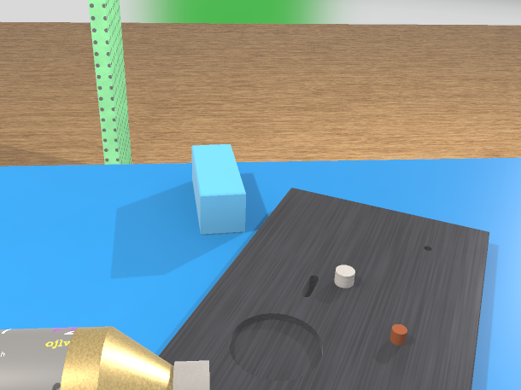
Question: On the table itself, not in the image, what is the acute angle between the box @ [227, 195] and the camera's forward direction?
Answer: 11°

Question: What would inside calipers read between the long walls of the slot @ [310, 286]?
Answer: 0.5 cm

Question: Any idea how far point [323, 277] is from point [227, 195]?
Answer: 8.2 cm

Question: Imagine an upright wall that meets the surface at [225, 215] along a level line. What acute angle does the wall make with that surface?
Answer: 0°

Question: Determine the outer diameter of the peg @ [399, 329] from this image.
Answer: 0.7 cm

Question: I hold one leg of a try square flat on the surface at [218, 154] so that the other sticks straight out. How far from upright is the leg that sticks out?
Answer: 0°

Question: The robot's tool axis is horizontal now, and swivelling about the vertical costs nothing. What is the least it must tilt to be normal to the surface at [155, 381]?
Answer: 54°

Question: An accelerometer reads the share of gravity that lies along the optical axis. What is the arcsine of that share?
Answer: 29°

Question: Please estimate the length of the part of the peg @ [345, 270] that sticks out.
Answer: 0.8 cm

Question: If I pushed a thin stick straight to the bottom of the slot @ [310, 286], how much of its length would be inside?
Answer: 0.9 cm

